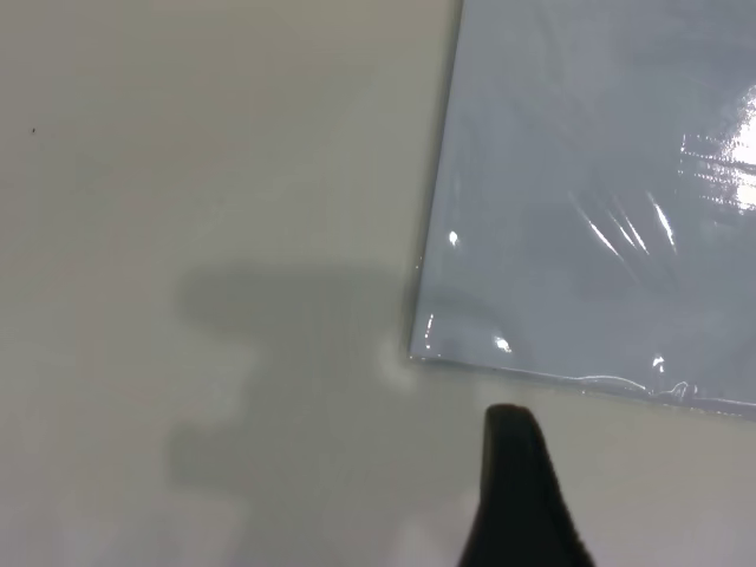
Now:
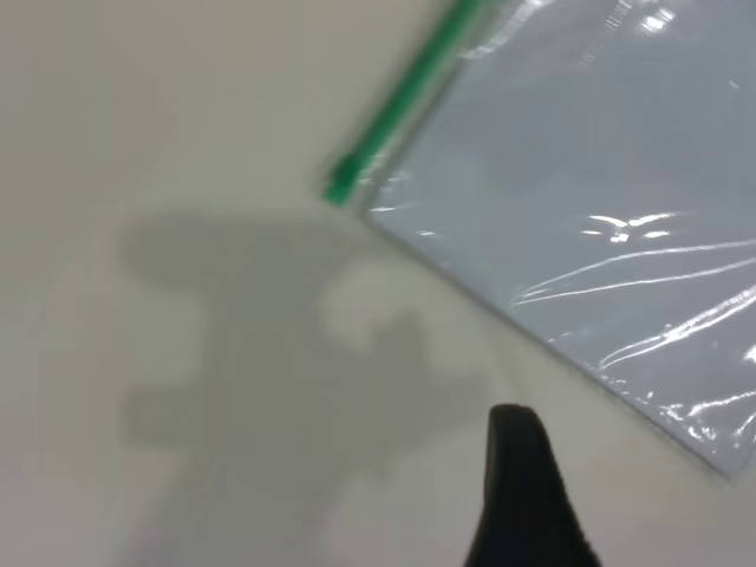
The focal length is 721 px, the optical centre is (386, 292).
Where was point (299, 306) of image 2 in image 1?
[341, 434]
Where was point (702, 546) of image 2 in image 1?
out of view
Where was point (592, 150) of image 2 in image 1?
[662, 345]
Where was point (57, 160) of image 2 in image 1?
[153, 248]
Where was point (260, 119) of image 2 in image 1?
[346, 249]
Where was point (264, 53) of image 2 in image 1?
[364, 190]
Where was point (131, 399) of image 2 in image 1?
[159, 490]
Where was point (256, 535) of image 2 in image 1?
out of view
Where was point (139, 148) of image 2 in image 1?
[230, 253]
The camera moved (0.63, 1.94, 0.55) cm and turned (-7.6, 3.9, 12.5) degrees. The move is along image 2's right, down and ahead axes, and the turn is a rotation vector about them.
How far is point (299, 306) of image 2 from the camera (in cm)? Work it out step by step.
In image 1: (341, 434)
Lens distortion: small
With the camera's turn undone = (341, 434) rotated by (7.6, -3.9, -12.5) degrees = (314, 349)
Disparity in y = 349 - 306 = 43 px
Pixels from centre = 349 - 292 = 57 px
Depth = (focal length × move down - pixels from centre × move ahead) / disparity = (721 × 1.94 - 57 × 0.55) / 43 = (1398.74 - 31.35) / 43 = 1367.39 / 43 = 31.8 cm
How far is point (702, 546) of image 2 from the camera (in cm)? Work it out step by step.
In image 1: out of view, so can't triangulate
Depth ≈ 35.6 cm
